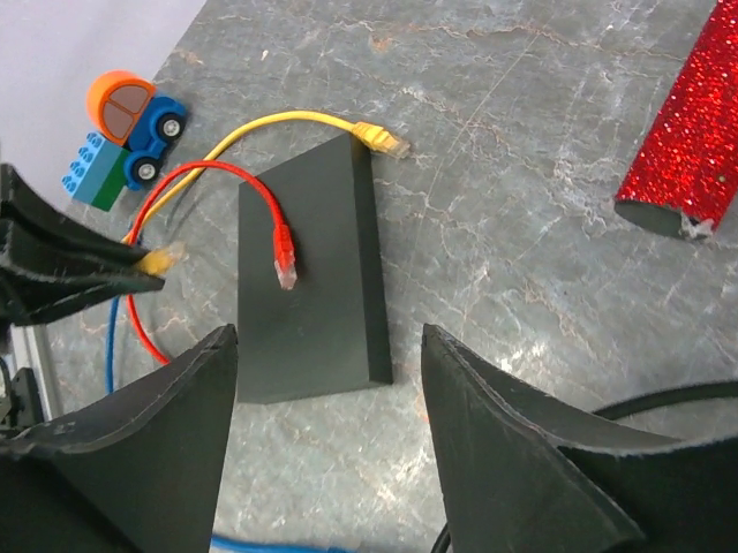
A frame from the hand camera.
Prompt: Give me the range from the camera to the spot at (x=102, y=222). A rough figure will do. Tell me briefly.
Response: I'd estimate 20 in.

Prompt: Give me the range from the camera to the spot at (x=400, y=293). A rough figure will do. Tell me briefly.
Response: I'd estimate 12 in.

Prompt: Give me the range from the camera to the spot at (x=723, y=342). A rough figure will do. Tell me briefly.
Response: I'd estimate 8 in.

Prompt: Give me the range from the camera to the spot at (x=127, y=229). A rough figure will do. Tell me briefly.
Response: I'd estimate 19 in.

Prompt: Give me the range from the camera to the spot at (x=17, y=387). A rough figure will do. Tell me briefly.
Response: I'd estimate 20 in.

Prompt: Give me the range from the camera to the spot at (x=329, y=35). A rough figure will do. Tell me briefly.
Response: I'd estimate 15 in.

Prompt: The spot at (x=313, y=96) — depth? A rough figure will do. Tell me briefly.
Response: Roughly 15 in from the viewpoint.

